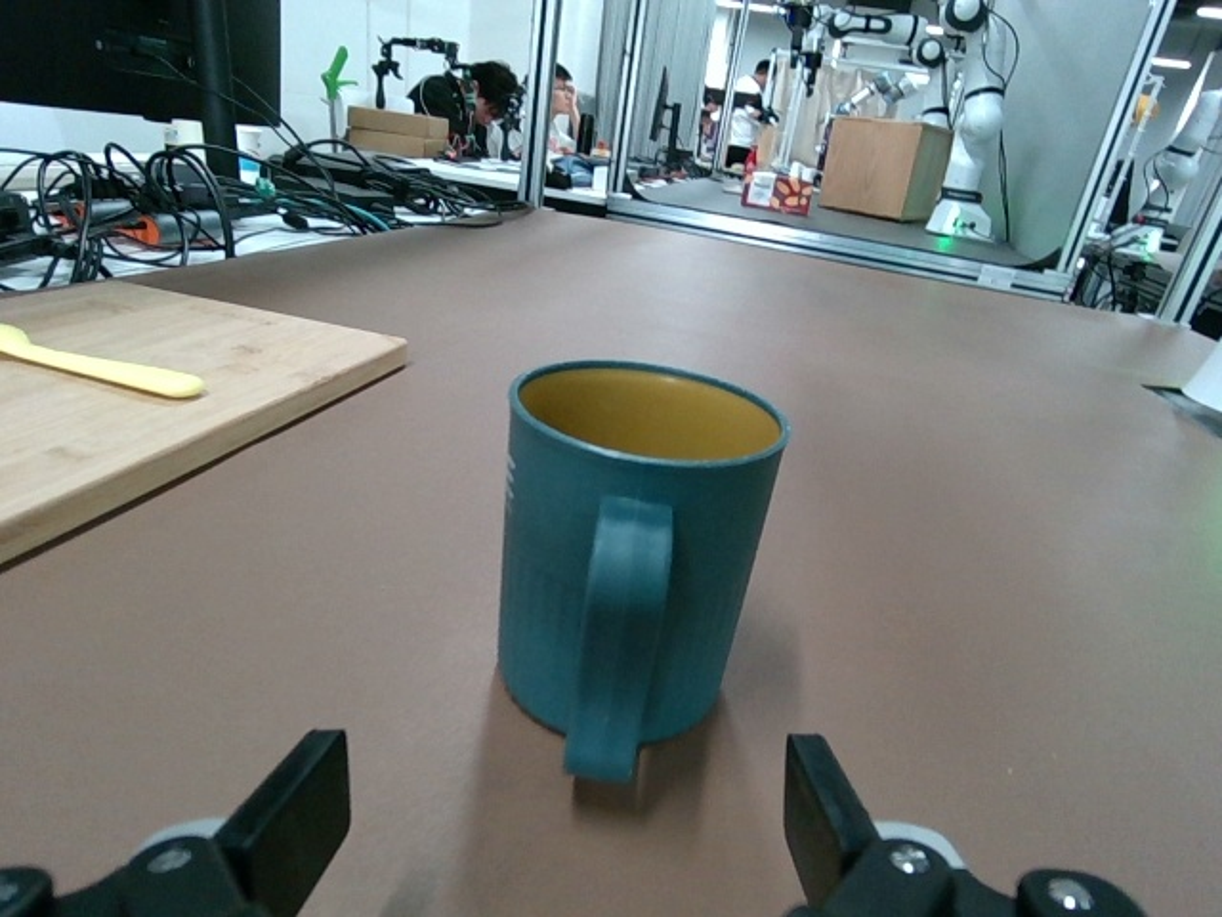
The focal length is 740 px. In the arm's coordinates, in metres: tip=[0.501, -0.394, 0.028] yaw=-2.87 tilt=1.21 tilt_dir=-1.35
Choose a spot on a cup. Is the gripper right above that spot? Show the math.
Cup: pixel (638, 554)
Spot straight below the gripper: (555, 864)
Error right in the image ≈ 0.012 m
Error up in the image ≈ 0.023 m
Image right, in the arm's axes = (cos(yaw), sin(yaw)) = (cos(-2.87), sin(-2.87)) = (-0.963, -0.268)
Image up, in the arm's axes = (-sin(yaw), cos(yaw)) = (0.268, -0.963)
Move = error right × image right + error up × image up = 0.012 × (-0.963, -0.268) + 0.023 × (0.268, -0.963) = (-0.005, -0.025) m
New position = tip + move = (0.501, -0.394) + (-0.005, -0.025) = (0.496, -0.419) m
Distance to move = √((-0.005)² + (-0.025)²) = 0.025 m
Lined up (within 0.02 m)? 0.025 ≥ 0.02, so no
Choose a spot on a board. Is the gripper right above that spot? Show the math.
Board: pixel (210, 425)
Spot straight below the gripper: (555, 864)
Error right in the image ≈ -0.176 m
Error up in the image ≈ 0.199 m
Image right, in the arm's axes = (cos(yaw), sin(yaw)) = (cos(-2.87), sin(-2.87)) = (-0.963, -0.268)
Image up, in the arm's axes = (-sin(yaw), cos(yaw)) = (0.268, -0.963)
Move = error right × image right + error up × image up = -0.176 × (-0.963, -0.268) + 0.199 × (0.268, -0.963) = (0.223, -0.144) m
New position = tip + move = (0.501, -0.394) + (0.223, -0.144) = (0.724, -0.538) m
Distance to move = √(0.223² + (-0.144)²) = 0.265 m
Lined up (within 0.02 m)? 0.265 ≥ 0.02, so no
